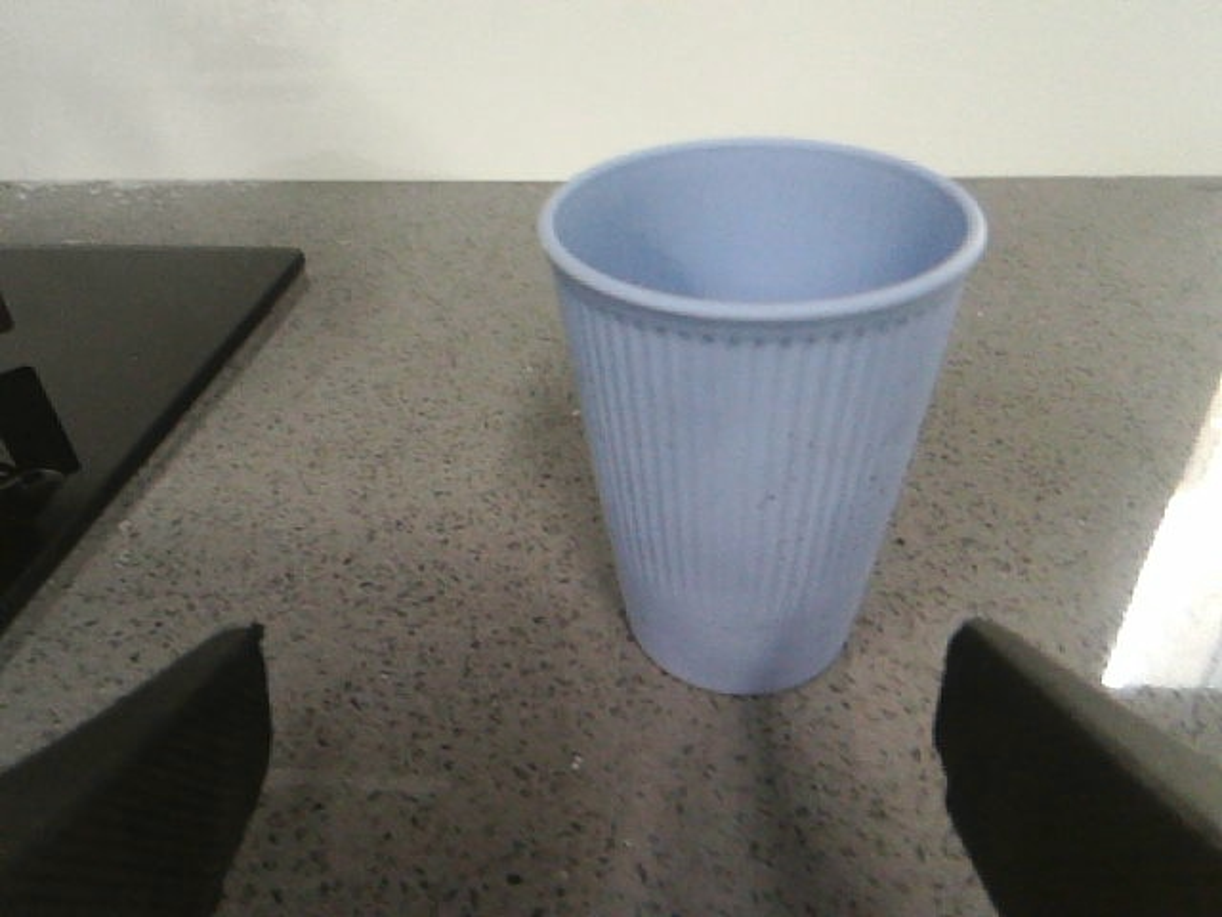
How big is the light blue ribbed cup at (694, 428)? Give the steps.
Actual span ≈ 11.2 cm
Edges: (628, 619), (794, 140)
Apparent span = √((794 - 628)² + (619 - 140)²) = 507 px
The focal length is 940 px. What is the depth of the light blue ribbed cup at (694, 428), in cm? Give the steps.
Distance = focal length × actual span / apparent span = 940 × 11.2 / 507 = 20.8 cm
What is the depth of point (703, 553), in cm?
17.7
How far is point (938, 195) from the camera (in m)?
0.179
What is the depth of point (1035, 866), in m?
0.092
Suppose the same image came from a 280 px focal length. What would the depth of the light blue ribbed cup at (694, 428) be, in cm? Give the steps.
Distance = focal length × actual span / apparent span = 280 × 11.2 / 507 = 6.2 cm
